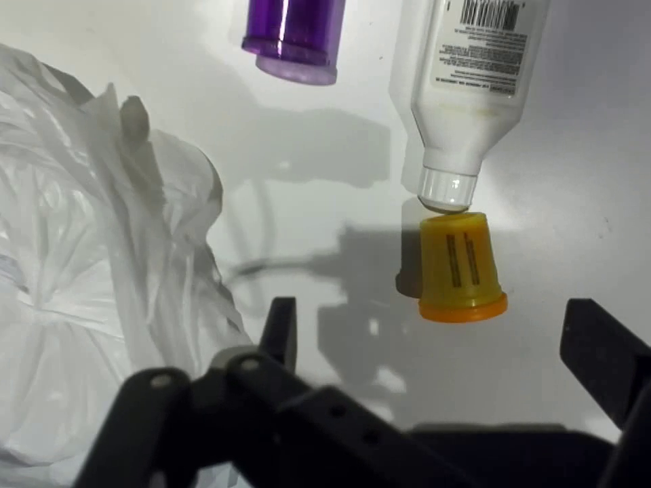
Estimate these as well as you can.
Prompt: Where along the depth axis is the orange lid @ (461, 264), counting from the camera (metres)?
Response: 0.275 metres

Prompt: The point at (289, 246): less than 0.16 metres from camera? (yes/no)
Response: no

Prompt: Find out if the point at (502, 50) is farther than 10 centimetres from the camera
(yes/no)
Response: yes

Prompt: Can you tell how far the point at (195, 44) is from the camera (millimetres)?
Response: 285 millimetres

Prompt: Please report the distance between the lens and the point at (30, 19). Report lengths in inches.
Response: 11.3 inches

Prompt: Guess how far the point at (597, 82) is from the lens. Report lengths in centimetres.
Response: 27.8 centimetres

